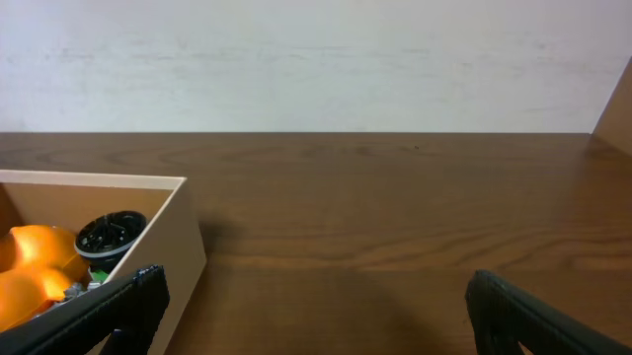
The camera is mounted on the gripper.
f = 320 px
left or right of the jaws: the orange toy
Answer in a sentence.
Answer: To bring the tool in line with the orange toy, nudge it left.
how far do I still have to push forward to be even with the orange toy
A rough figure will do. Answer in a sentence.
Answer: Looking down the gripper's axis, the fingertips are behind the orange toy by 120 millimetres.
